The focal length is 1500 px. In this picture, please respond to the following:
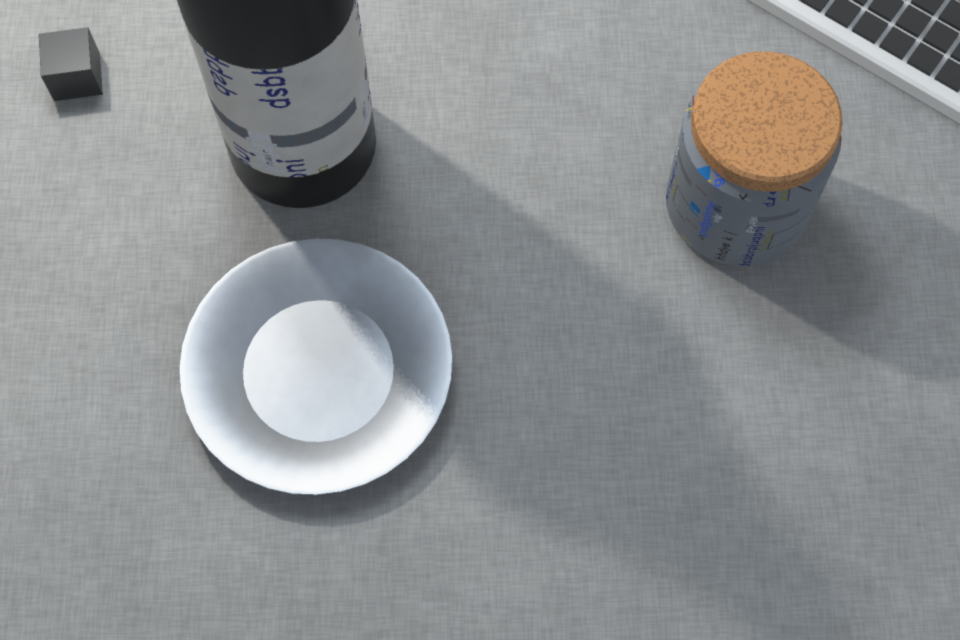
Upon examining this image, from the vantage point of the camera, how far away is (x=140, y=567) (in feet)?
2.625

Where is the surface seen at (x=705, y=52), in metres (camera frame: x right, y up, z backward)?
(0.138, 0.164, -0.917)

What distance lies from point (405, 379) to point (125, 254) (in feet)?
0.599

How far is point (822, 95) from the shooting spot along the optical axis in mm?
783

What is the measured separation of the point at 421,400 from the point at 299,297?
9.6 centimetres

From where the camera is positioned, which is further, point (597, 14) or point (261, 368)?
point (597, 14)

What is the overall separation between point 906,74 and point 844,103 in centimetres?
3.9

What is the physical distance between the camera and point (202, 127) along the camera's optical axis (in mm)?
898

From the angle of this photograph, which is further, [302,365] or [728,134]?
[302,365]

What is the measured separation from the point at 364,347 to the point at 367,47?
0.198 metres

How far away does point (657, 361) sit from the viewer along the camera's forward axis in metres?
0.843

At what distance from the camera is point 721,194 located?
2.586ft

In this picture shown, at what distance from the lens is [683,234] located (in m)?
0.858

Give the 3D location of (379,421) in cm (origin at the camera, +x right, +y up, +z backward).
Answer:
(-5.5, -5.6, -82.3)

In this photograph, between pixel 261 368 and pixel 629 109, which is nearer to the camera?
pixel 261 368

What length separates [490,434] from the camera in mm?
827

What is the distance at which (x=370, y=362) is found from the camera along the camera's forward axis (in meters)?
0.838
